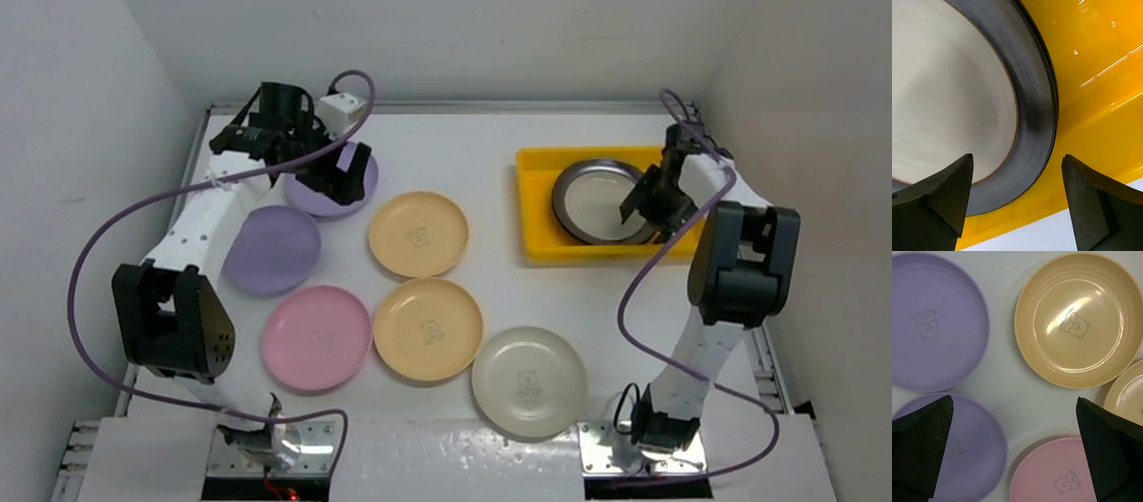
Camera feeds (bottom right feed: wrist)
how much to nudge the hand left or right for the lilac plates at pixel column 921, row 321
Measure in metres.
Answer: 0.149 metres to the left or so.
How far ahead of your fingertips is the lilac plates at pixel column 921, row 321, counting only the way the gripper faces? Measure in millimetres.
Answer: Close to 182 millimetres.
